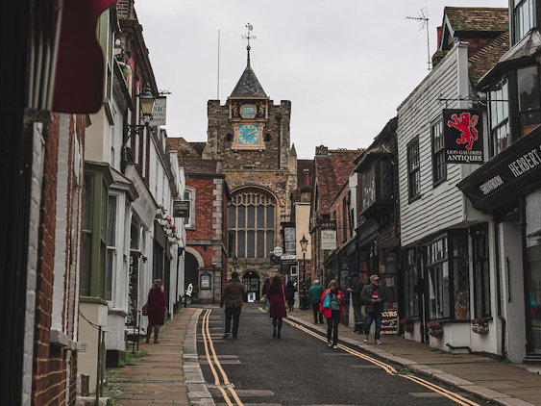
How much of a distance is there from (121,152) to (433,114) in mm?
7383

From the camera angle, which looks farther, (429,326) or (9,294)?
(429,326)

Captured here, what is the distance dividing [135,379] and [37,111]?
10069mm

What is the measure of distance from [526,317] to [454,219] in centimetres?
357

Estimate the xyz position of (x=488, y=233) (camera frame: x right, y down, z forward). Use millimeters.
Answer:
(4546, 631, 17628)

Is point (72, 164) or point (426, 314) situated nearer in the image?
point (72, 164)

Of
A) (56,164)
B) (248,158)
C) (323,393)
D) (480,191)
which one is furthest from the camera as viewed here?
(248,158)

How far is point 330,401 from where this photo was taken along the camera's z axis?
1119 centimetres

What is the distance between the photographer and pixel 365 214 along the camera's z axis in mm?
26737

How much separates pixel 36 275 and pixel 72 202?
109 inches

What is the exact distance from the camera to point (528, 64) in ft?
50.4

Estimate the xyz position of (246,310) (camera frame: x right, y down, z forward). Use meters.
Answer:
(-1.17, 5.21, 40.99)

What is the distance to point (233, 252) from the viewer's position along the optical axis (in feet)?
228

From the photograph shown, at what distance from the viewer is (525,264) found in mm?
15348

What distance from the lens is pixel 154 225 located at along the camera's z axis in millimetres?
25853

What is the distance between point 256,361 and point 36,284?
459 inches

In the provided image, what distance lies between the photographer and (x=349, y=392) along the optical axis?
39.8 feet

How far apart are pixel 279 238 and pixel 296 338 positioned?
152 feet

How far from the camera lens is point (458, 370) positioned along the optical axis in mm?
14802

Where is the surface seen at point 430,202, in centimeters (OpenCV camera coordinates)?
(386, -1, 2045)

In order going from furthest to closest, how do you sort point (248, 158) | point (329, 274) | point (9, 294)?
point (248, 158) → point (329, 274) → point (9, 294)

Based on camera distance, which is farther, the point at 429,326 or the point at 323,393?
the point at 429,326

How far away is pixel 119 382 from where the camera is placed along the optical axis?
12406 millimetres
